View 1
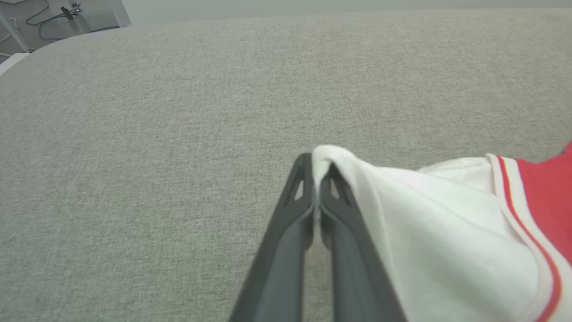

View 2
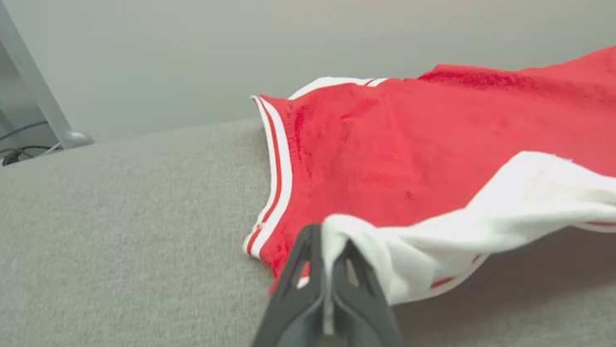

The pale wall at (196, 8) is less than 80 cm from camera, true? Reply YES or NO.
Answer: YES
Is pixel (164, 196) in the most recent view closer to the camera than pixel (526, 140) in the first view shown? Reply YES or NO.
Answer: NO
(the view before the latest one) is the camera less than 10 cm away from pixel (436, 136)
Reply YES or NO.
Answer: NO
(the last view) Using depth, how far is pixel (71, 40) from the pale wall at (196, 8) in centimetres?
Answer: 18
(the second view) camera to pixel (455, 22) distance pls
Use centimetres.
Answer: 57
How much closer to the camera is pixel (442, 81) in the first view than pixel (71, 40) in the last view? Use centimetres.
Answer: 30
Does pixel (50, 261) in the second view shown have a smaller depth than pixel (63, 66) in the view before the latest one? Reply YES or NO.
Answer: YES
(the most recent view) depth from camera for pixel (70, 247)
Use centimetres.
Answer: 27
